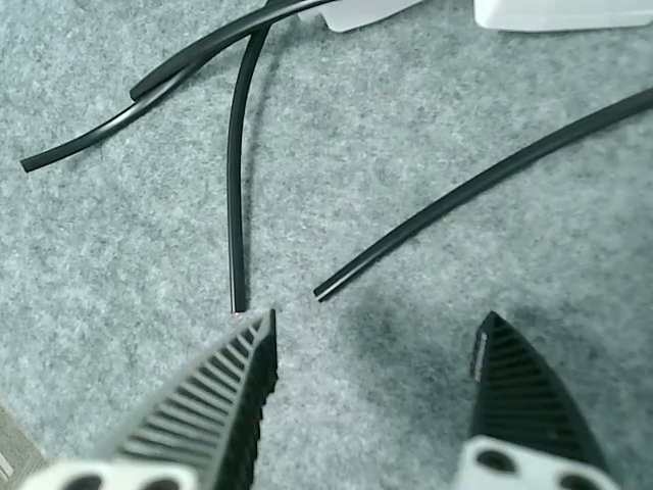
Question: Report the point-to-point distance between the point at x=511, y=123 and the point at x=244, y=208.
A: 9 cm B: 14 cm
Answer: A

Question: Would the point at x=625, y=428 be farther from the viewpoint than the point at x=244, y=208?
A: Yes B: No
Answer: B

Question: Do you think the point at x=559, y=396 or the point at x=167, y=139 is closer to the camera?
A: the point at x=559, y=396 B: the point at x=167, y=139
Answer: A

